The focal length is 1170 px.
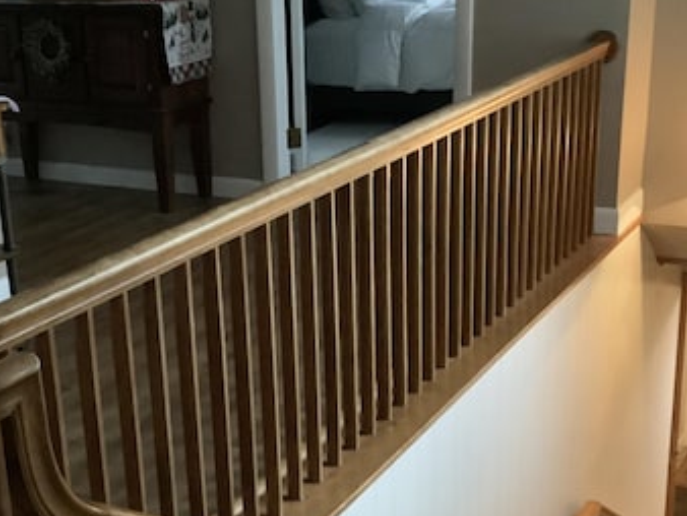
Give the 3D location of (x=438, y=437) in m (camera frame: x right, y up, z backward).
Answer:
(0.26, -0.50, -3.28)

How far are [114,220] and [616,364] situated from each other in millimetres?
2274

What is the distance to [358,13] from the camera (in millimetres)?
7173

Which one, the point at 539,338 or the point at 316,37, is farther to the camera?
the point at 316,37

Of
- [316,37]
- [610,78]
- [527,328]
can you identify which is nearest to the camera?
[527,328]

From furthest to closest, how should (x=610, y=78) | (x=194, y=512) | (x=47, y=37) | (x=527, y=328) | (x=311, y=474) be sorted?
(x=47, y=37) > (x=610, y=78) > (x=527, y=328) > (x=311, y=474) > (x=194, y=512)

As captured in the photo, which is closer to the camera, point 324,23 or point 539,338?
point 539,338

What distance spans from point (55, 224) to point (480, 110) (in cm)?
251

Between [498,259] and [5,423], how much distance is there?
2.43 m

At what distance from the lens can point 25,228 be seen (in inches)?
201

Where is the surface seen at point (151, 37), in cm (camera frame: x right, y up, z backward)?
(-85, 98, -521)

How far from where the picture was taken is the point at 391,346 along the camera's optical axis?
3.09 m

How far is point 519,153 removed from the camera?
373 cm

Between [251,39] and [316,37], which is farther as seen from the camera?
[316,37]

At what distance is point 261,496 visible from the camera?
2663 millimetres

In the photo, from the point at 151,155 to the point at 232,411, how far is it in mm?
2906

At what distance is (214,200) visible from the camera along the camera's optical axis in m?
5.67

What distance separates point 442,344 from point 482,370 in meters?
0.17

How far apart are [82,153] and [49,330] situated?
14.4ft

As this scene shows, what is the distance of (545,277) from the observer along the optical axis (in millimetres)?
4238

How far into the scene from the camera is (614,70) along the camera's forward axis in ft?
15.2

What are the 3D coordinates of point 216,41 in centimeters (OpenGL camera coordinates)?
(-60, 102, -558)

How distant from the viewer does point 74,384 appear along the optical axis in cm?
342
